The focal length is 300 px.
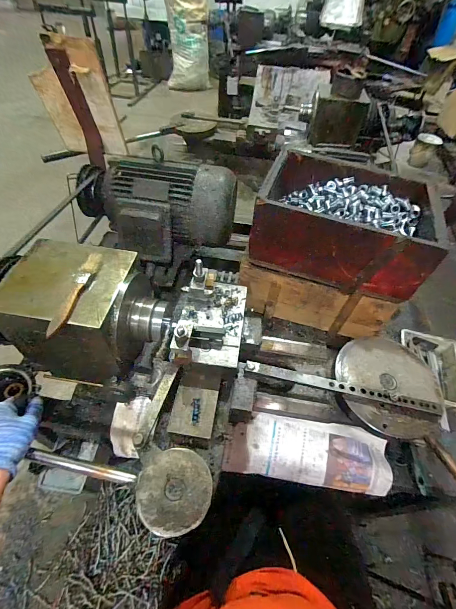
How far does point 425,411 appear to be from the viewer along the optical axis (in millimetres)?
503

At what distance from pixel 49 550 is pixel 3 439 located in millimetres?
948

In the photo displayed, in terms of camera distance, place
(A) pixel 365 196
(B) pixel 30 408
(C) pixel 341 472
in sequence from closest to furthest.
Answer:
1. (B) pixel 30 408
2. (C) pixel 341 472
3. (A) pixel 365 196

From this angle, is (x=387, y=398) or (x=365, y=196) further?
(x=365, y=196)

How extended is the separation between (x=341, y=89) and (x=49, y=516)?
1.846m

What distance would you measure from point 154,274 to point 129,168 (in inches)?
9.74

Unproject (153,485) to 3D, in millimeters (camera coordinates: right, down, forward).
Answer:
(-100, 242, 402)

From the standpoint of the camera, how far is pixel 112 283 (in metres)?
0.455

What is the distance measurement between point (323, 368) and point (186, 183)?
0.498 meters

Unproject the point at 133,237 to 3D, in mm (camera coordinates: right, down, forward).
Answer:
(-218, -155, 694)

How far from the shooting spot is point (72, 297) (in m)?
0.422

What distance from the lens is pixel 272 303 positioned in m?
0.746

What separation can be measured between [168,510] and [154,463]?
0.197ft

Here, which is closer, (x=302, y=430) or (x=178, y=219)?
(x=302, y=430)

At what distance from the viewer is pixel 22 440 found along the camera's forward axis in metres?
0.422

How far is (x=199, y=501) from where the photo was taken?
1.280 ft

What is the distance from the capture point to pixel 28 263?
0.463 m

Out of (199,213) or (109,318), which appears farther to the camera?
(199,213)

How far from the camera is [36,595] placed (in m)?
0.950

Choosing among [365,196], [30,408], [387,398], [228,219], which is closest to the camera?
[30,408]

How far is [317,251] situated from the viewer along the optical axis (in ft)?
1.944

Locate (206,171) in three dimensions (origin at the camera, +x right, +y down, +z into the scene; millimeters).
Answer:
(-50, -308, 696)

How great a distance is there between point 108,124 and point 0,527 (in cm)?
136.9
